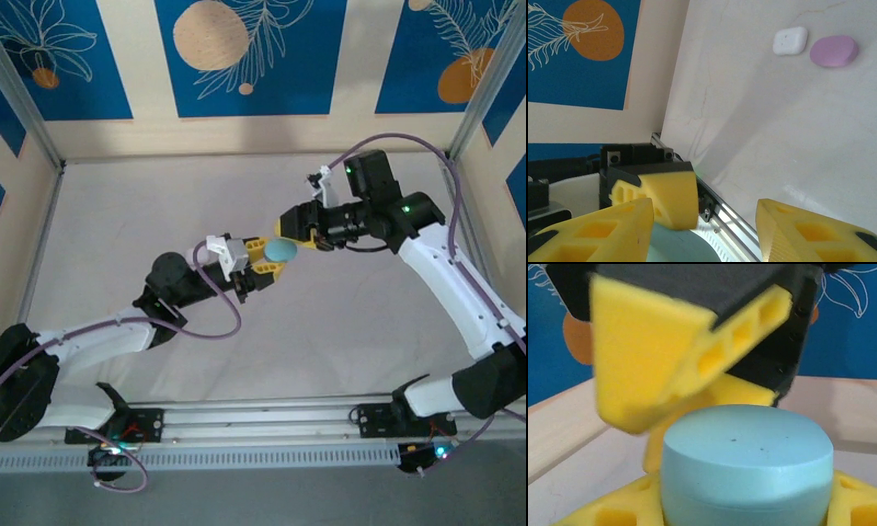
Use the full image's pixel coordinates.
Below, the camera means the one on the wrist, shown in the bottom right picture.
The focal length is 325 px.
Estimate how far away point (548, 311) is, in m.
0.640
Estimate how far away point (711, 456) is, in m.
0.063
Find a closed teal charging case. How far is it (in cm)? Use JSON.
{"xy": [746, 478], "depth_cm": 5.8}
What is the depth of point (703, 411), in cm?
9.3
